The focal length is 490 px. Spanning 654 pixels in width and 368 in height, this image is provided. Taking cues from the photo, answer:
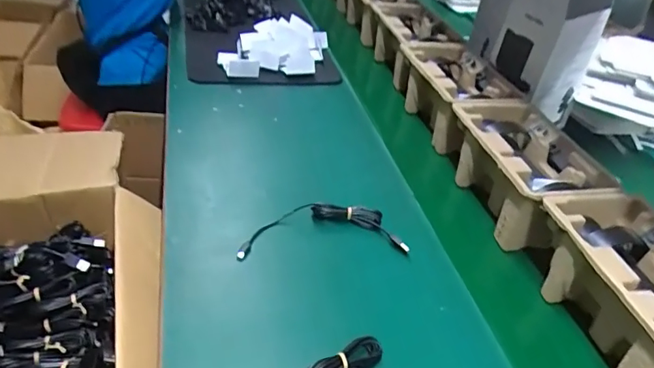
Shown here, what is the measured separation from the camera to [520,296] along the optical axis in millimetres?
644

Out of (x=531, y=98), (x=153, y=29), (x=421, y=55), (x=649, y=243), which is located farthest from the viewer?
(x=153, y=29)

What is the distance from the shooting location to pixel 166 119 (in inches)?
41.31

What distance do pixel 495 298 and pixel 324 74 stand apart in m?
0.52

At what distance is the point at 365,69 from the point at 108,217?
2.026 feet

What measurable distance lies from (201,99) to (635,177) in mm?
821

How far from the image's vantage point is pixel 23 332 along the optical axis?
57.4 cm

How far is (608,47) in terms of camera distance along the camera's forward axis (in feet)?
3.40

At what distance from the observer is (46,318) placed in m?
0.58

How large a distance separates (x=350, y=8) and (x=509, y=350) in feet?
2.85

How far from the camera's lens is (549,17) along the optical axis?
2.619ft

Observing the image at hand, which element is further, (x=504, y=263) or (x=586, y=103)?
(x=586, y=103)

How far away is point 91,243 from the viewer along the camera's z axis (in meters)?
0.67

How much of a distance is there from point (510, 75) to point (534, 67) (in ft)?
0.19

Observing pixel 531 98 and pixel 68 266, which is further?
pixel 531 98

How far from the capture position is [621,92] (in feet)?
3.07

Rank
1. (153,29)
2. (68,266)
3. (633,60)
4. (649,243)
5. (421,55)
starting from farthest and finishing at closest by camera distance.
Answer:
(153,29) → (633,60) → (421,55) → (68,266) → (649,243)

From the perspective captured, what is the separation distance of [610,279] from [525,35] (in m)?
0.52

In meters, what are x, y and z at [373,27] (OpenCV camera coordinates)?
(0.096, -0.322, 1.007)

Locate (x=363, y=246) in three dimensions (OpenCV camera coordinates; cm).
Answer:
(4.7, 8.0, 63.2)

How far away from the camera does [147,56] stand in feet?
3.84

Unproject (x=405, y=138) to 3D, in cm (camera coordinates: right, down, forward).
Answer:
(15.3, -8.9, 95.4)

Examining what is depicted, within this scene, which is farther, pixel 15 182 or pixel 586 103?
pixel 15 182
